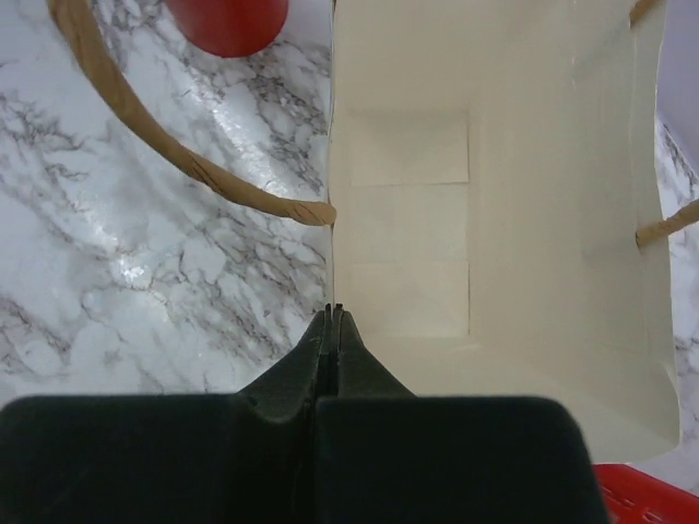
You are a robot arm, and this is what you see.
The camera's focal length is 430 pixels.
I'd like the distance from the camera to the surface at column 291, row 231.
Estimated at 0.394 m.
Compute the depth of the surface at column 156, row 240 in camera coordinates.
Roughly 0.383 m.
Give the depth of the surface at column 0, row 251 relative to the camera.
0.371 m from the camera.
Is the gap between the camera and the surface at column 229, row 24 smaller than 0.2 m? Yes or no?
no
